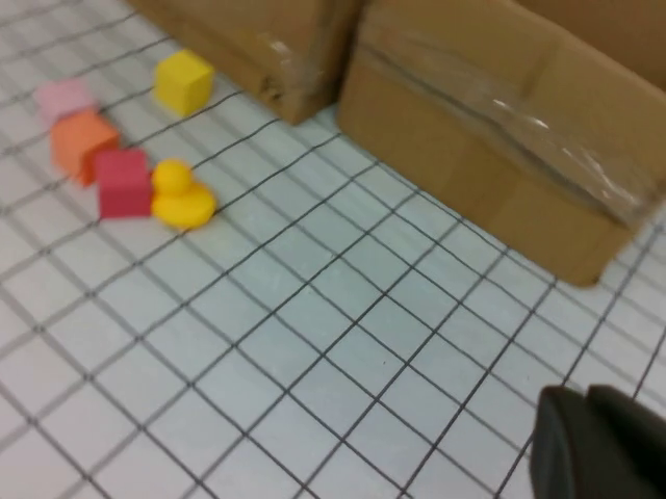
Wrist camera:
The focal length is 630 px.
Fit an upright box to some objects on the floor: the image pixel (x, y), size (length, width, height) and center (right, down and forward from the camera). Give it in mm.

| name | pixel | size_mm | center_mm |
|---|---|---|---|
| pink cube | [125, 189] | [38, 36, 33] | [-154, -45, 466] |
| orange block | [76, 139] | [39, 38, 35] | [-185, -73, 477] |
| yellow rubber duck | [180, 202] | [46, 32, 37] | [-112, -37, 469] |

